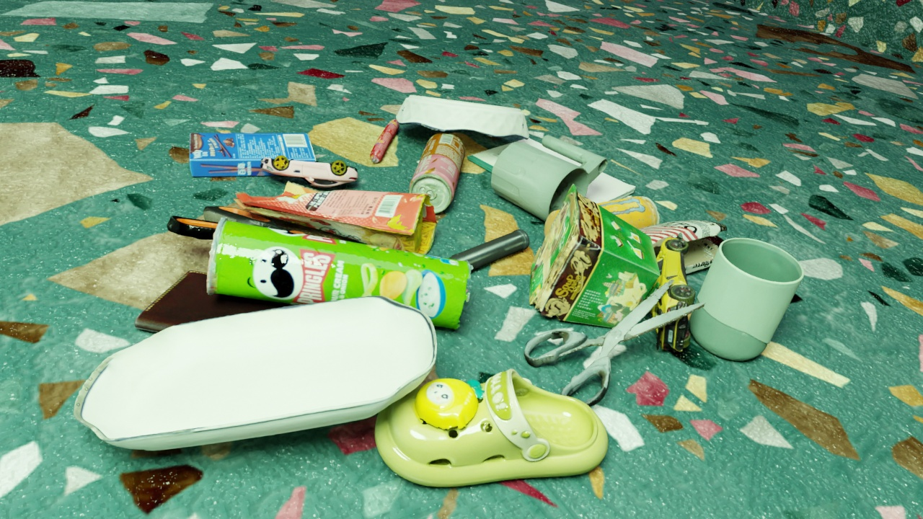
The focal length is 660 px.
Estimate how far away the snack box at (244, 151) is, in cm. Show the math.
Edges: (188, 154), (314, 154)
Physical span parallel to the image plane ≈ 16.9 cm
Span in pixels = 314 − 188 = 126 px
Distance = focal length × physical span ÷ span in pixels = 660 × 16.9 ÷ 126 = 88.5 cm
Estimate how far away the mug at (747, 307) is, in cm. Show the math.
Edges: (771, 243), (713, 354)
Physical span parallel to the image plane ≈ 12.9 cm
Span in pixels = √((771 − 713)² + (354 − 243)²) = 125 px
Distance = focal length × physical span ÷ span in pixels = 660 × 12.9 ÷ 125 = 68.1 cm
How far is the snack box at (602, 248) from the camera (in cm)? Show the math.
Edges: (606, 208), (548, 318)
Physical span parallel to the image plane ≈ 13.2 cm
Span in pixels = √((606 − 548)² + (318 − 208)²) = 124 px
Distance = focal length × physical span ÷ span in pixels = 660 × 13.2 ÷ 124 = 70.3 cm
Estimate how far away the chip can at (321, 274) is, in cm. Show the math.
Edges: (209, 255), (467, 292)
Physical span parallel to the image plane ≈ 24.6 cm
Span in pixels = √((467 − 209)² + (292 − 255)²) = 261 px
Distance = focal length × physical span ÷ span in pixels = 660 × 24.6 ÷ 261 = 62.2 cm
